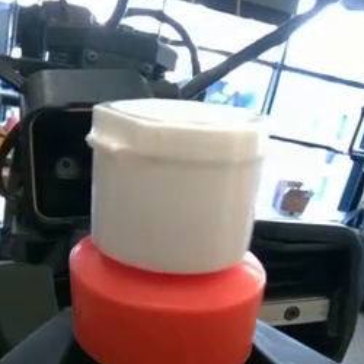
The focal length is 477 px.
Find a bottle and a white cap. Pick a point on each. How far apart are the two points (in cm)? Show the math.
Bottle: at (169, 341), depth ~ 7.1 cm
White cap: at (177, 181), depth ~ 6.4 cm
Offset in the image plane ~ 2.3 cm
Depth offset = 7.1 - 6.4 = 0.7 cm
Distance = sqrt(offset in the image plane**2 + depth offset**2) = sqrt(2.3**2 + 0.7**2) = 2.4 cm
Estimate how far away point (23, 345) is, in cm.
8.4
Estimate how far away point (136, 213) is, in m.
0.067
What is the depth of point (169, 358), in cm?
7.2
